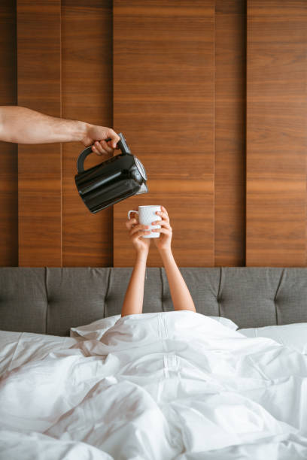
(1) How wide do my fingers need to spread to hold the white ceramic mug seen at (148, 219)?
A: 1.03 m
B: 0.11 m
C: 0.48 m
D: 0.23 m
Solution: B
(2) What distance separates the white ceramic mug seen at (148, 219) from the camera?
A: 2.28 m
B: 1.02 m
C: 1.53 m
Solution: C
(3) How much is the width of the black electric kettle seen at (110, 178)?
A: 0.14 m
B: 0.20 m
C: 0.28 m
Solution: B
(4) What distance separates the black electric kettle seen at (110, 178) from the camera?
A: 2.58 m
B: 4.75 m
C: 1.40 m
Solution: C
